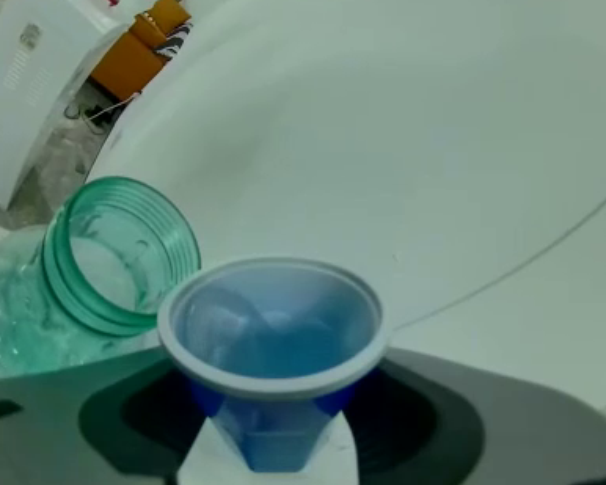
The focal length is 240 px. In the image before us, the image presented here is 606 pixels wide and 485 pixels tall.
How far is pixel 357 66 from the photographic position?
24.0 cm

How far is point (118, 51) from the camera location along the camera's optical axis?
3.086 feet

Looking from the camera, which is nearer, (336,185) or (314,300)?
(314,300)

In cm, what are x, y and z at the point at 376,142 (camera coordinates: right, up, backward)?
(6.2, 8.3, -18.6)

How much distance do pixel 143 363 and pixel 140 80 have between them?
71.33 inches

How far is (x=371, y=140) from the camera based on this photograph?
189 millimetres

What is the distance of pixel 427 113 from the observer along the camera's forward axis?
0.174 metres

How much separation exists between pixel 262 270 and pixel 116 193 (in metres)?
0.076

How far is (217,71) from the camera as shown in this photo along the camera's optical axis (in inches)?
19.13

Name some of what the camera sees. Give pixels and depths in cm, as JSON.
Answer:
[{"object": "blue cup", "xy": [269, 330], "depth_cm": 10.2}]

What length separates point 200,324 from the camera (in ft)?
0.283

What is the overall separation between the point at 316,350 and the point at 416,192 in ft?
0.397

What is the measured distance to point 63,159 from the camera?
0.833 m

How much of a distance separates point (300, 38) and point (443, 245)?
43.8cm

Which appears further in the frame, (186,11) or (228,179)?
(186,11)

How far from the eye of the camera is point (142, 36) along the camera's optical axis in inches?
38.12

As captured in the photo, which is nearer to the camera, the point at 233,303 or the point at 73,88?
the point at 233,303

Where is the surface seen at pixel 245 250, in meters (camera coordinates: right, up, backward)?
(-0.050, -0.007, -0.203)
